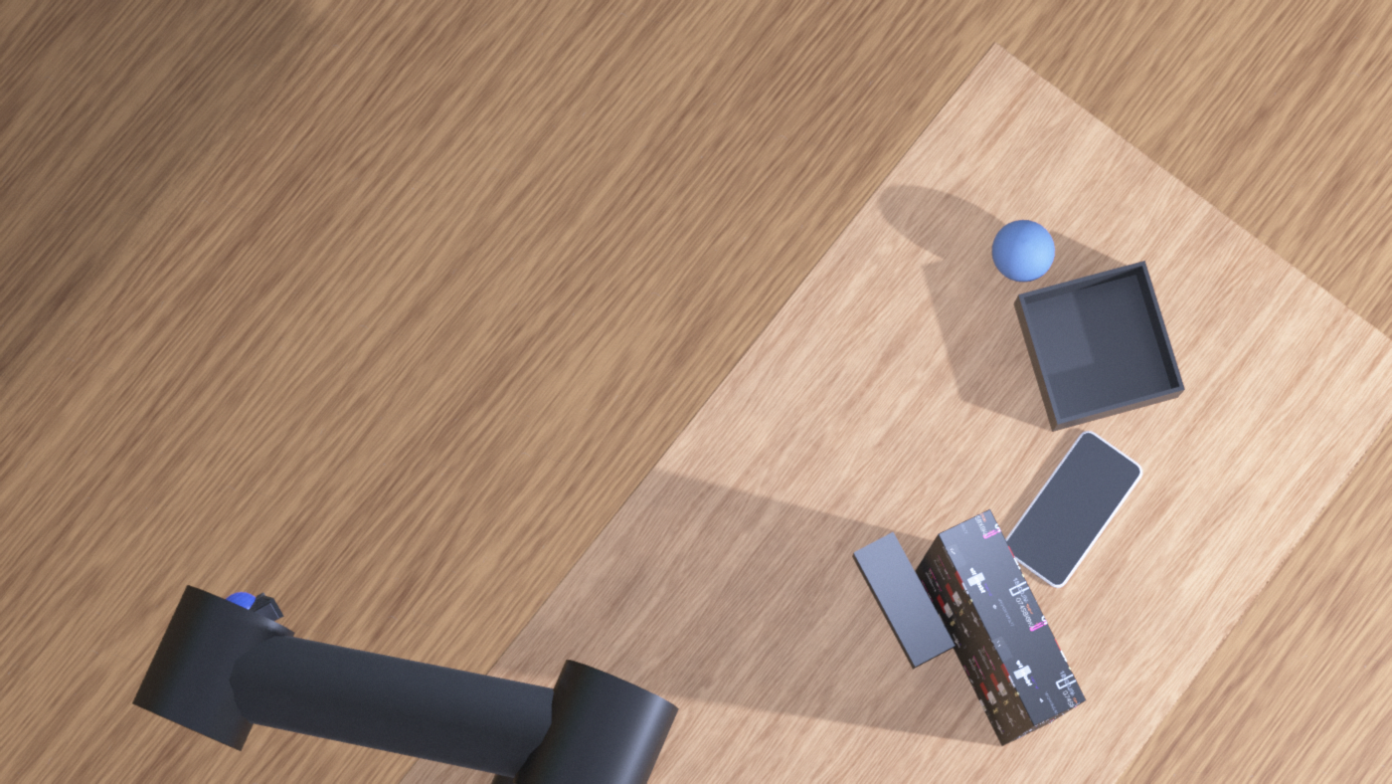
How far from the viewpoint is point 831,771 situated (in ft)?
10.300

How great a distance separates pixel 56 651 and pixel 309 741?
1.204 ft

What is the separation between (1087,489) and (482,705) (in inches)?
37.98

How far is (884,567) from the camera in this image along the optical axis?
314.8 centimetres

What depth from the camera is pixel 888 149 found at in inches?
166.37

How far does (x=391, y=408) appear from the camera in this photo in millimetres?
4152

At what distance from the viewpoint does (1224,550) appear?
125.42 inches

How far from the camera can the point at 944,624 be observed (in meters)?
3.147

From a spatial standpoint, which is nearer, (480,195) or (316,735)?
(316,735)

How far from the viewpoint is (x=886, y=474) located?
3.198 m

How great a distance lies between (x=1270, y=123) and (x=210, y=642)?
2205mm

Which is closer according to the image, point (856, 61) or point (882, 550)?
point (882, 550)

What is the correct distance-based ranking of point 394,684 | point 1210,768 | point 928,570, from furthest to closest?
point 1210,768 → point 928,570 → point 394,684

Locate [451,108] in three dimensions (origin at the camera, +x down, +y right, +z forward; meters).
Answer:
(-0.397, -0.342, 4.232)

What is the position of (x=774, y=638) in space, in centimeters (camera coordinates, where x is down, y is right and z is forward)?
(25.8, 8.2, 316.5)

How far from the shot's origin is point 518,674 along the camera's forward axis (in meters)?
3.156

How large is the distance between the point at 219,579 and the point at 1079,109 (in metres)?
1.464
